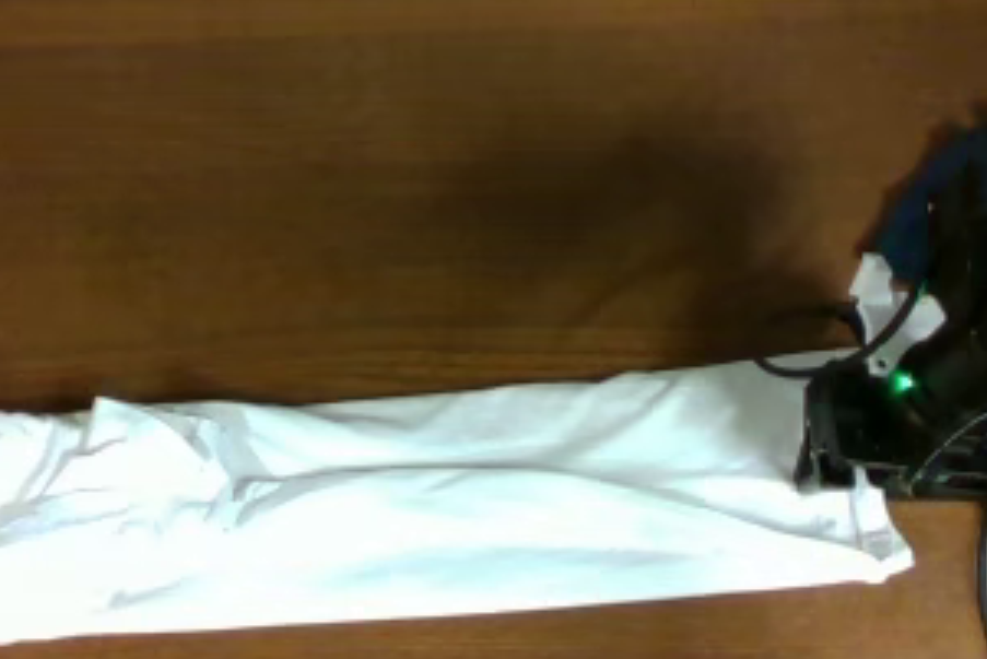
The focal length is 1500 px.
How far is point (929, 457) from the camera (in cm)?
82.2
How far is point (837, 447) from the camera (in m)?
0.826
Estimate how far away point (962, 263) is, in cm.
69.9
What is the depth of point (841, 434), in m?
0.827
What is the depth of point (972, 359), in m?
0.753
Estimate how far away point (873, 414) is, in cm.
83.6
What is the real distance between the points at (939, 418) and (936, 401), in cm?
1.1
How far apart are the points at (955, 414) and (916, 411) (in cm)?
2.3
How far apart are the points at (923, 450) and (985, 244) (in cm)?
16.1
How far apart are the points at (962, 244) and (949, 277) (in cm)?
2.1
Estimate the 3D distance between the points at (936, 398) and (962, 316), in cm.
7.7
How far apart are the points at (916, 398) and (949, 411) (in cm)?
2.0
